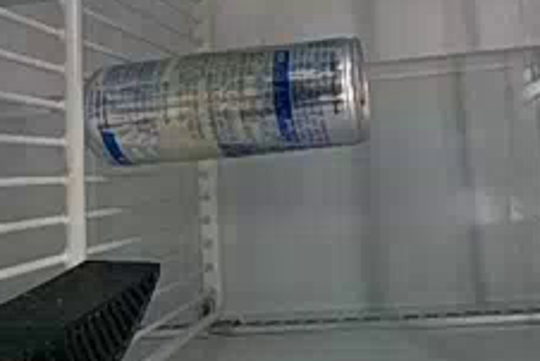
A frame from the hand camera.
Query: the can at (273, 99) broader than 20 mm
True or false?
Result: True
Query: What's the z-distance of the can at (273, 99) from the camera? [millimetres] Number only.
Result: 229
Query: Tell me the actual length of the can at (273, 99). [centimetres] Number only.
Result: 13
